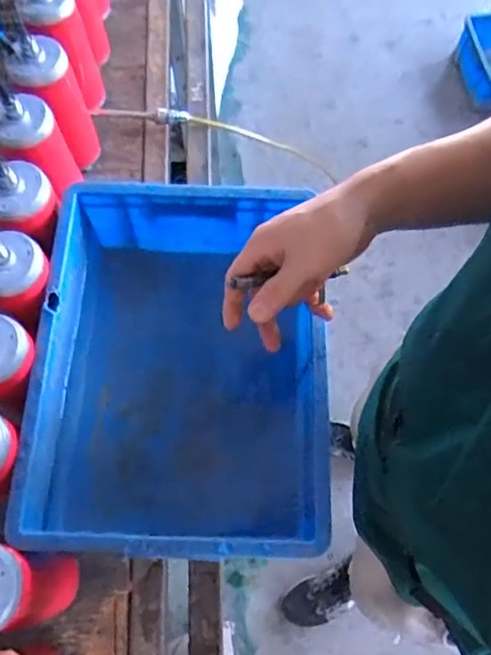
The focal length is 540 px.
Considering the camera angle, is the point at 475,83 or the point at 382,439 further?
the point at 475,83

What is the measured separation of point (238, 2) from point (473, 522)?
222.3cm

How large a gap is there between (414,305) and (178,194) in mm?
1147

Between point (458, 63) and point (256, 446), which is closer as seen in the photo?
point (256, 446)

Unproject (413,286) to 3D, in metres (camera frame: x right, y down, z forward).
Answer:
(0.504, -0.121, 1.622)

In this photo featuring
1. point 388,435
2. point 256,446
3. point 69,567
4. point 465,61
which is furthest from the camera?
point 465,61

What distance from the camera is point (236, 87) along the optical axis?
6.214ft

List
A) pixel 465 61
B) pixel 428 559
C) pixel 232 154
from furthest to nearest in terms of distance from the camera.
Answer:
1. pixel 465 61
2. pixel 232 154
3. pixel 428 559

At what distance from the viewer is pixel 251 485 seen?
2.003 ft

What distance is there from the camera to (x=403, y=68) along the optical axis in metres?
1.936

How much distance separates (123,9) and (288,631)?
1.350m

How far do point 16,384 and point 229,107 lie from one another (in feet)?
5.166

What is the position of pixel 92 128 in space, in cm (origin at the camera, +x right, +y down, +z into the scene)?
(-24.7, -32.0, 89.1)

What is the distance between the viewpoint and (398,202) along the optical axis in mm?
458

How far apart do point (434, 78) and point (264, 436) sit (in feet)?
5.653

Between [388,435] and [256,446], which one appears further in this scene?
[256,446]

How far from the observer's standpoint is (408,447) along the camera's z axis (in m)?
0.417

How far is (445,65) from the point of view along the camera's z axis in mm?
1925

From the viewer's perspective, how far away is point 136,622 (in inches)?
23.17

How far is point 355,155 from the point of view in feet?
5.815

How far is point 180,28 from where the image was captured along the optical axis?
124.5cm

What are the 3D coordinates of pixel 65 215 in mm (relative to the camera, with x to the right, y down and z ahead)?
(-208, -128, 631)

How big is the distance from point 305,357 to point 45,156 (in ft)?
1.559
